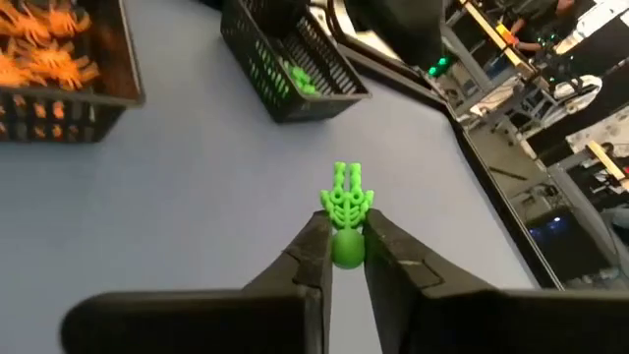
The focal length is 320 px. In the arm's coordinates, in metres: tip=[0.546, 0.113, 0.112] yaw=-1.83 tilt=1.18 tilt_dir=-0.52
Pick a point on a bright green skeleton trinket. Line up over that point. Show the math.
Bright green skeleton trinket: pixel (345, 212)
Spot straight below the gripper: (344, 229)
Error right in the picture ≈ -0.003 m
Error up in the picture ≈ 0.002 m
Picture right, in the arm's axes = (cos(yaw), sin(yaw)) = (cos(-1.83), sin(-1.83)) = (-0.256, -0.967)
Picture up, in the arm's axes = (-sin(yaw), cos(yaw)) = (0.967, -0.256)
Move = error right · picture right + error up · picture up = -0.003 · (-0.256, -0.967) + 0.002 · (0.967, -0.256) = (0.003, 0.002) m
Target = tip + move = (0.546, 0.113) + (0.003, 0.002) = (0.549, 0.115) m
Length of the move = √(0.003² + 0.002²) = 0.004 m
Lined up to begin with (within 0.02 m)? 0.004 < 0.02, so yes
